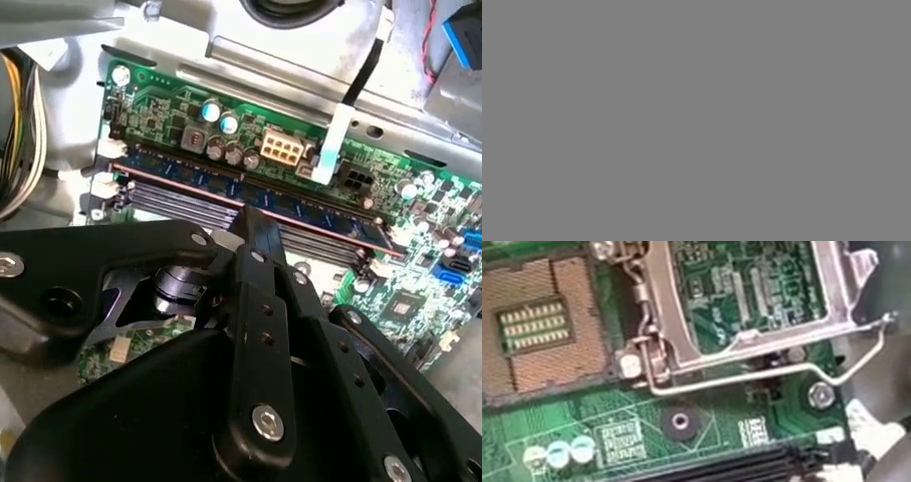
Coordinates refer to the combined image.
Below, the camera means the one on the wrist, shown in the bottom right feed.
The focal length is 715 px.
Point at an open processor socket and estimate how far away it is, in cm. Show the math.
Pixel: (536, 328)
Edge pixels: (519, 263), (547, 394)
Size in pixels = sqrt((547 - 519)^2 + (394 - 263)^2) = 134 px
Real size ≈ 4.0 cm
Distance = focal length * real size / size in pixels = 715 * 4.0 / 134 = 21.3 cm
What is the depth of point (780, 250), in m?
0.215
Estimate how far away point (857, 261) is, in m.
0.187
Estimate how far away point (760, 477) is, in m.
0.213
